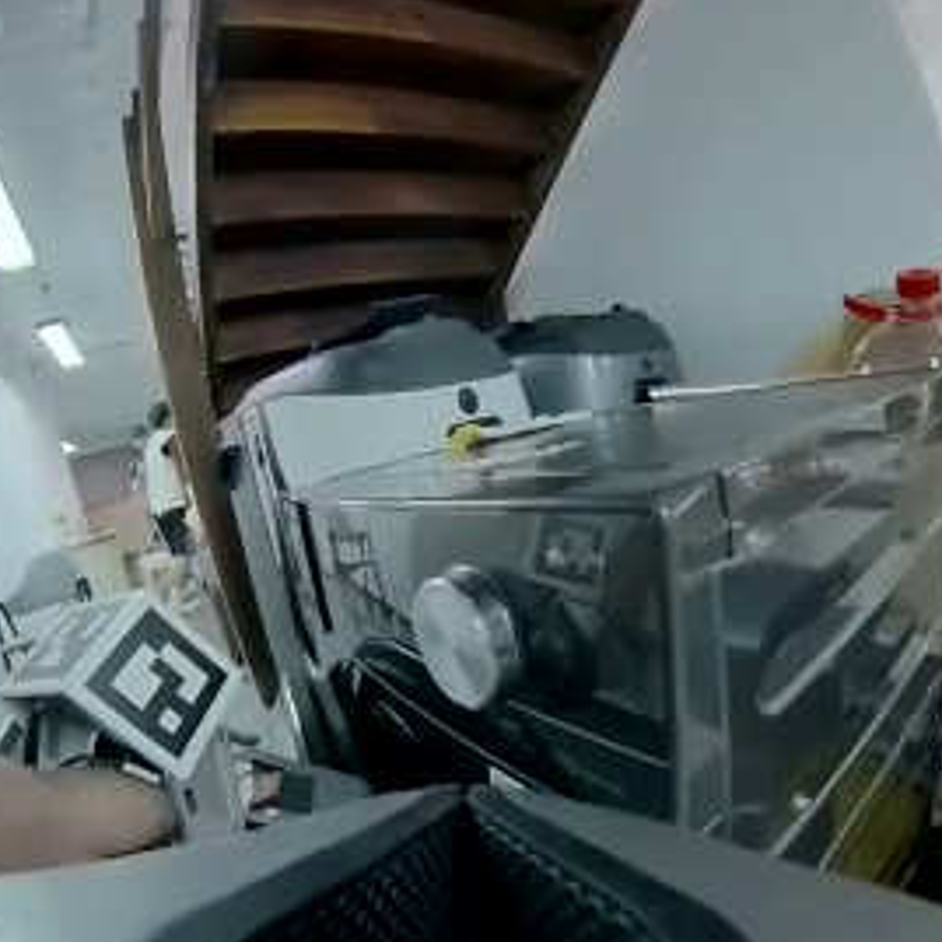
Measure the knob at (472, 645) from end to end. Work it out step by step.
Physical size ≈ 5.6 cm
Endpoints: (438, 576), (497, 695)
Size in the image = sqrt((497 - 438)^2 + (695 - 576)^2) = 133 px
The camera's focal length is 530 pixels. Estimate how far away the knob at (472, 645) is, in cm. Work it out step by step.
Distance from the camera = focal length * physical size / size in the image = 530 * 5.6 / 133 = 22.3 cm
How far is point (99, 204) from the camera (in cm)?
216.6
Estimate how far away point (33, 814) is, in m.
0.160
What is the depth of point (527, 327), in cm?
134.4
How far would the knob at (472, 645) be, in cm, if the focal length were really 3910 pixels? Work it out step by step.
Distance from the camera = focal length * physical size / size in the image = 3910 * 5.6 / 133 = 164.6 cm
